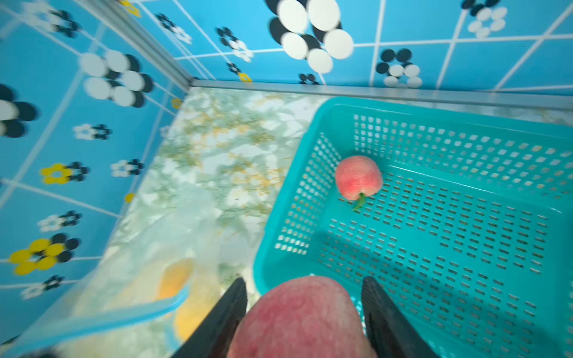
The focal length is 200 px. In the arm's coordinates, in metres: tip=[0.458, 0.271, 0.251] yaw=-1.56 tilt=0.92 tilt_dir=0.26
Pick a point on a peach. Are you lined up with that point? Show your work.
Peach: pixel (300, 315)
Spot straight below the gripper: (298, 289)
Offset right in the picture ≈ 0.011 m
Offset up in the picture ≈ -0.004 m
Picture right, in the arm's axes = (cos(yaw), sin(yaw)) = (cos(-1.56), sin(-1.56)) = (0.011, -1.000)
Picture up, in the arm's axes = (-sin(yaw), cos(yaw)) = (1.000, 0.011)
Move = offset right · picture right + offset up · picture up = 0.011 · (0.011, -1.000) + (-0.004) · (1.000, 0.011) = (-0.004, -0.011) m
Target = tip + move = (0.458, 0.271) + (-0.004, -0.011) = (0.454, 0.260) m
Length of the move = √((-0.004)² + (-0.011)²) = 0.012 m
Lined up (within 0.02 m)? 0.012 < 0.02, so yes
